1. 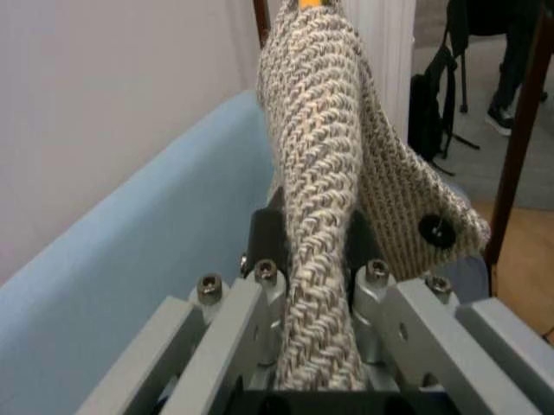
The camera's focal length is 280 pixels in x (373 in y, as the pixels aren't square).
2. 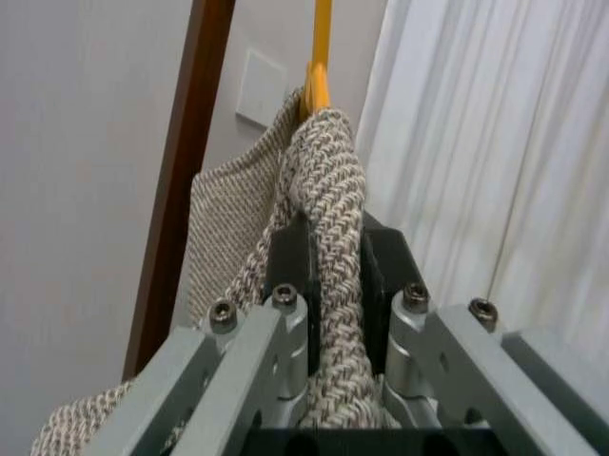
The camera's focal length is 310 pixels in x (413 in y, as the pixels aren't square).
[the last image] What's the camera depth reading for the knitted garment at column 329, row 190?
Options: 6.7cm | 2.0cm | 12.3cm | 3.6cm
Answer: 12.3cm
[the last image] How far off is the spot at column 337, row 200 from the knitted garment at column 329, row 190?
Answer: 0.4cm
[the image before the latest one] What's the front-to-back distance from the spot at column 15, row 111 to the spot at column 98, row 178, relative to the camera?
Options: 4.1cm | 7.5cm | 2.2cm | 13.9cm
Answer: 13.9cm
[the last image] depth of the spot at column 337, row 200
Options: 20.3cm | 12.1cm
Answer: 12.1cm
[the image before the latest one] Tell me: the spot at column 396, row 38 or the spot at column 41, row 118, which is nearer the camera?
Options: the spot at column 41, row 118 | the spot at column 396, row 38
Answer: the spot at column 41, row 118
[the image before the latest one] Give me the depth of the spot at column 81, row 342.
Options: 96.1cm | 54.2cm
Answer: 54.2cm
